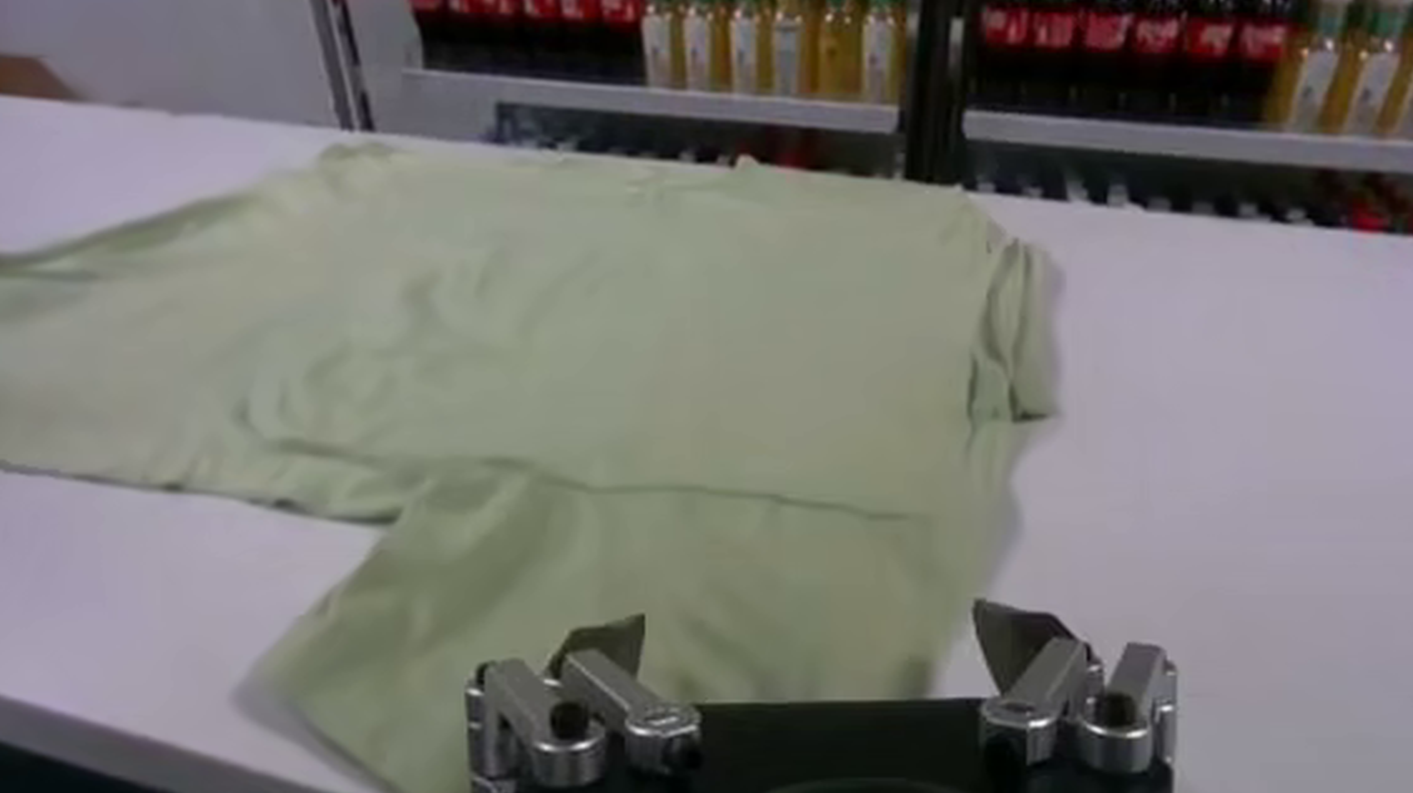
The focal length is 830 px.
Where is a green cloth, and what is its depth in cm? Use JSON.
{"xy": [666, 382], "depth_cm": 40.5}
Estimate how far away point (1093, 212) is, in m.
0.63
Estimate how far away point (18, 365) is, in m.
0.40
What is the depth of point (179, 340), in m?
0.42
